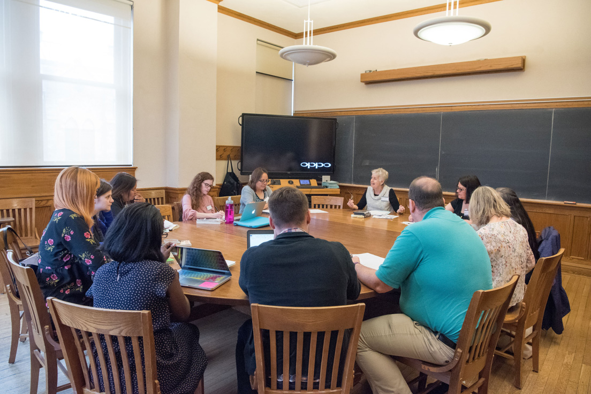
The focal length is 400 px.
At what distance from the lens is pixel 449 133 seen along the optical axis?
5.45 meters

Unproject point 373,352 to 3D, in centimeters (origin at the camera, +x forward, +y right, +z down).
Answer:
(189, 37, 74)

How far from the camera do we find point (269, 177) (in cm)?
617

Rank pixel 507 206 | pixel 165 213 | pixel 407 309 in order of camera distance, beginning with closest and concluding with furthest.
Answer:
pixel 407 309 < pixel 507 206 < pixel 165 213

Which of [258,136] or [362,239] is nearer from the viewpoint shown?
[362,239]

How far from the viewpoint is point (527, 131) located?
4883 millimetres

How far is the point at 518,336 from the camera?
237 centimetres

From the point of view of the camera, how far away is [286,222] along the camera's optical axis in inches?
65.8

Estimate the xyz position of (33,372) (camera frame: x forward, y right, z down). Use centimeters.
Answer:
(207, -136, 92)

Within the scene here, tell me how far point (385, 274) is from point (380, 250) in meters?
0.74

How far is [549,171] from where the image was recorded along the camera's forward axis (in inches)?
188

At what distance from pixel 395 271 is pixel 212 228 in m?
1.81

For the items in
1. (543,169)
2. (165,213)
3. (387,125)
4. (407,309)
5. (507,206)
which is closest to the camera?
(407,309)

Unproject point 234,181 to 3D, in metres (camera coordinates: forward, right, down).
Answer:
(5.92, -0.90, -0.23)

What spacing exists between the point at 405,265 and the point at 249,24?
17.9 ft

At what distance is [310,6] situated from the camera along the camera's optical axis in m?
5.68

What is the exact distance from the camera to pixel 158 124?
518 centimetres

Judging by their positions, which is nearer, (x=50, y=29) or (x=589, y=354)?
(x=589, y=354)

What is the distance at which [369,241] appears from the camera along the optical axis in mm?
2850

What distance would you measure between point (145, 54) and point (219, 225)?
9.37ft

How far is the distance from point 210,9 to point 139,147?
202 cm

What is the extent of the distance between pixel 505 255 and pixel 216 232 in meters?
1.96

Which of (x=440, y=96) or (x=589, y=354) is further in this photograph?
(x=440, y=96)
